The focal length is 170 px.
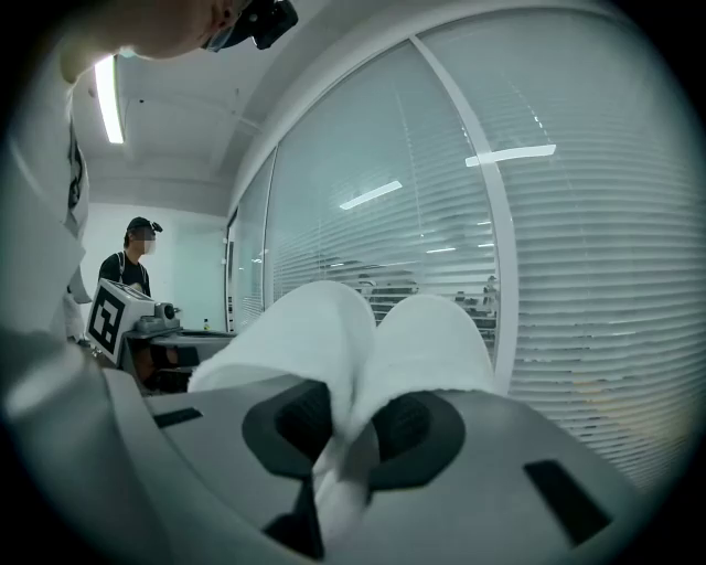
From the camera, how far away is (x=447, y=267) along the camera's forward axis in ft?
1.045

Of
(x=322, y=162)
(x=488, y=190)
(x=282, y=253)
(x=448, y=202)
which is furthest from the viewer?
(x=282, y=253)

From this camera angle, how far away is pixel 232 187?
7.238ft

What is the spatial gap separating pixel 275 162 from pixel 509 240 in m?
1.314

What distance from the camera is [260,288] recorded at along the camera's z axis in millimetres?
936

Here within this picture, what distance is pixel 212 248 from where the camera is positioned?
2102mm

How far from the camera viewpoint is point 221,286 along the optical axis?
2.201 m

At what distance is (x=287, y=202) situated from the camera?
76.0 centimetres

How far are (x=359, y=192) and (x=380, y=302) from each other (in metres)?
0.332

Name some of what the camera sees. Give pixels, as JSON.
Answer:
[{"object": "slippers", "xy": [364, 342]}, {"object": "person", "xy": [132, 258]}]

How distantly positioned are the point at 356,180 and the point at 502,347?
56.4 cm

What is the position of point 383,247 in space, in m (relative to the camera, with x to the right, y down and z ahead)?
(0.068, -0.087, 0.418)

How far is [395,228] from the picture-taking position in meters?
0.396

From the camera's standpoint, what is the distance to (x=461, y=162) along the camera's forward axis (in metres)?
0.282

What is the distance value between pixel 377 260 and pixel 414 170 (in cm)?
25.0

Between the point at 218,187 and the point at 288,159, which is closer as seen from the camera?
the point at 288,159

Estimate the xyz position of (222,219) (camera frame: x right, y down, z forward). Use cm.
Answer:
(-218.5, -101.9, 218.2)

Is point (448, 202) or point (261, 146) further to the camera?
point (261, 146)
